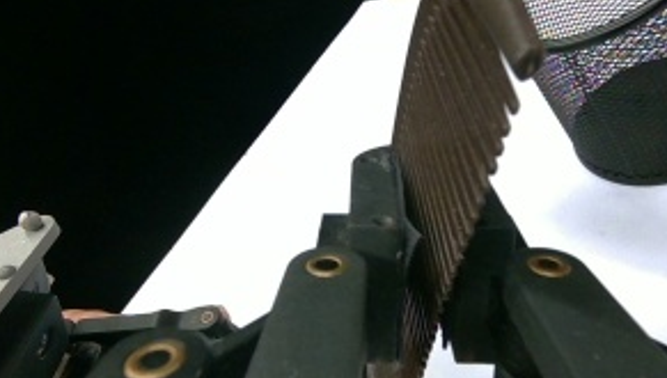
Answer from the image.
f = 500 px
(1) what depth is the spot at pixel (163, 298) at
I need it in inches.
Solution: 19 in
(2) what depth is the spot at pixel (393, 301) at
I need it in inches.
Solution: 3 in
(3) what depth is the spot at pixel (244, 81) at
I need it in inches.
Solution: 51 in
(4) what depth is the spot at pixel (260, 305) at
I need it in inches.
Solution: 15 in
